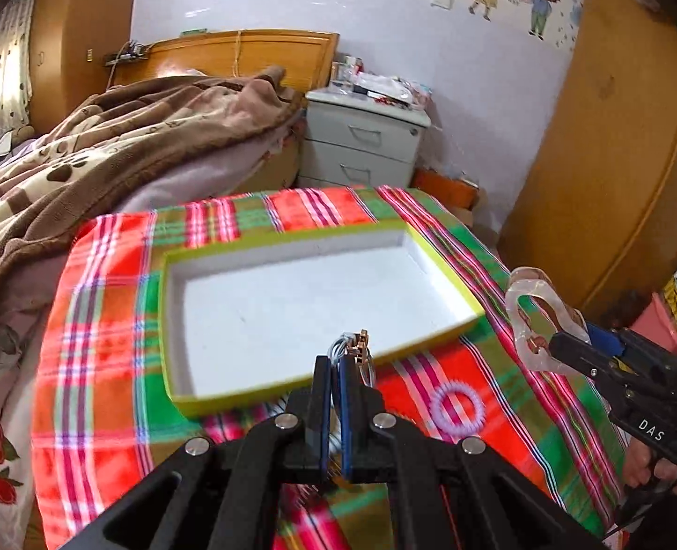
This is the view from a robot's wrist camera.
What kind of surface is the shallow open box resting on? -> It is resting on a surface covered with a colourful plaid cloth.
The point at 386,63 and the yellow-green box @ 424,342: which one is nearer to the camera? -> the yellow-green box @ 424,342
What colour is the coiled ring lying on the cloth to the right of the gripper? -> Light purple
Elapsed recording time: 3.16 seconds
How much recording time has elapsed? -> The elapsed recording time is 3.16 seconds.
How far away from the viewer does the point at 230,419 sit? -> 17.5cm
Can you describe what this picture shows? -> A black gripper reaches over a plaid cloth holding a shallow white box with a yellow-green rim and a coiled ring, while a second gripper holds a clear hair clip on the right and a bed and drawers stand behind.
depth of the point at 469,356 -> 25.4cm
